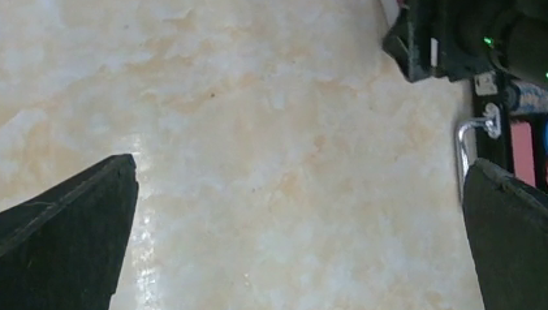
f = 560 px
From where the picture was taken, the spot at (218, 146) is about 16.7 in away.
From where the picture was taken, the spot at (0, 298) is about 3.4 in away.
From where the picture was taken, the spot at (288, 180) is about 18.3 in away.
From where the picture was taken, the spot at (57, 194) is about 4.6 in away.
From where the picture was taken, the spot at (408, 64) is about 18.2 in away.
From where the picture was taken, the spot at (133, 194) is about 6.1 in away.
